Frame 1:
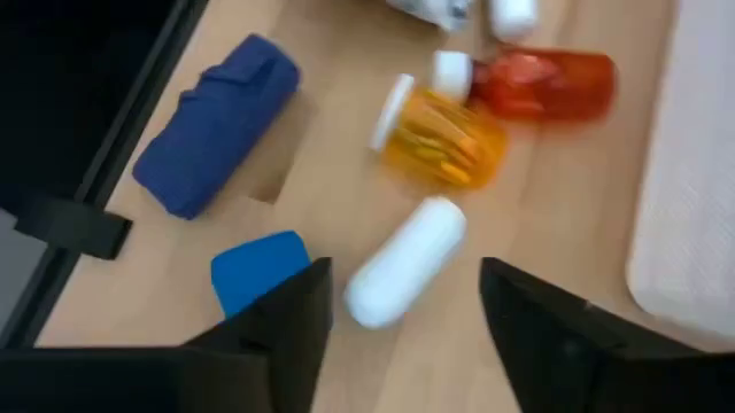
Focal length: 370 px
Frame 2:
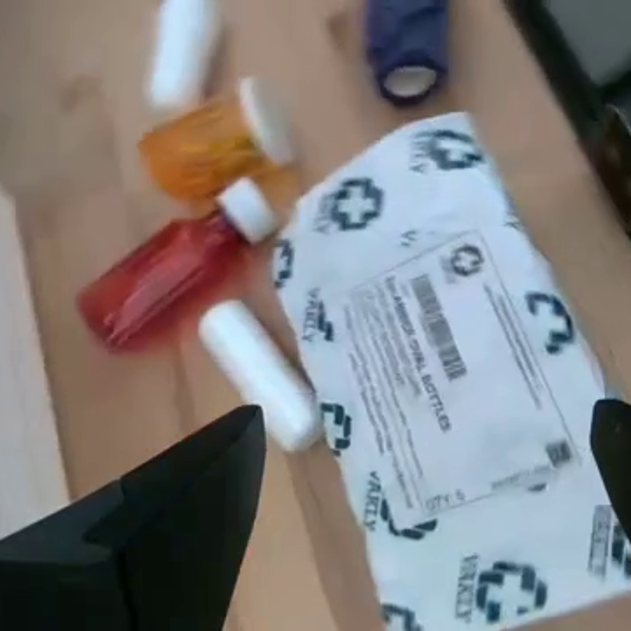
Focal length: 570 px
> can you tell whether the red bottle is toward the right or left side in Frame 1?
Right
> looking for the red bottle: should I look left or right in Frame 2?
Left
